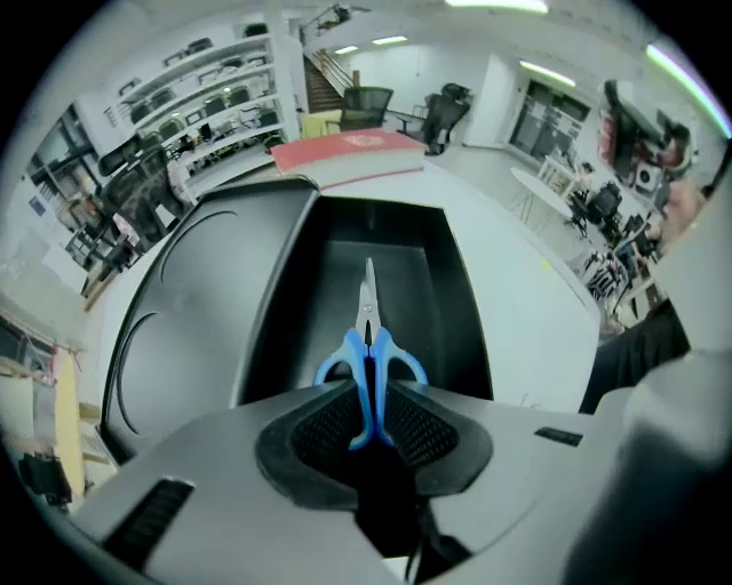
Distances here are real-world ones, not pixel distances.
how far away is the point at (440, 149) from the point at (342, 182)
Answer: 217.6 cm.
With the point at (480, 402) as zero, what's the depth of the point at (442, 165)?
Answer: 224.8 cm.
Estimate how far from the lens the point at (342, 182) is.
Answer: 27.0 cm.
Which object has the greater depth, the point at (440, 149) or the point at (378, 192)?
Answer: The point at (440, 149).
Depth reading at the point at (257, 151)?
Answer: 207.6 cm.
